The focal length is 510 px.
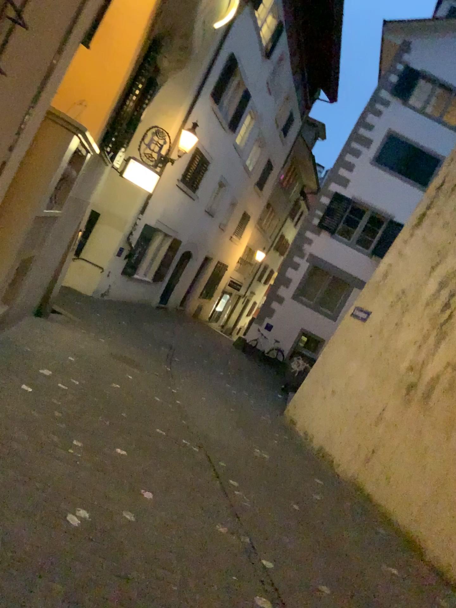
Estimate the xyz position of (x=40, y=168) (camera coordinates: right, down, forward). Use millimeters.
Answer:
(-1596, -1100, 4332)

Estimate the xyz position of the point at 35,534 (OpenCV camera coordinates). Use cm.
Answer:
(-88, 108, 232)

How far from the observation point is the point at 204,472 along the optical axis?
466 centimetres

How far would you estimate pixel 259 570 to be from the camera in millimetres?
3203

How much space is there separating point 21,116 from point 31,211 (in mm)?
2100

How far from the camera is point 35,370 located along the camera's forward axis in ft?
16.1

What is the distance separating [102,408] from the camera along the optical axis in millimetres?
4867

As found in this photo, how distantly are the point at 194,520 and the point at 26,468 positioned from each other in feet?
3.97

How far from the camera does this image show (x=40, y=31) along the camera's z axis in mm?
2385

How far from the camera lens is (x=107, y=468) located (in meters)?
3.57

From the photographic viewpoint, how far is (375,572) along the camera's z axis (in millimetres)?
4078

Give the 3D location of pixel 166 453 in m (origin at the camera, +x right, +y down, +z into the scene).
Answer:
(-0.56, 1.42, 4.61)

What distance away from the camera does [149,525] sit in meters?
3.05

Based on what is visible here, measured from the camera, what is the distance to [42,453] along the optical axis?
3240mm
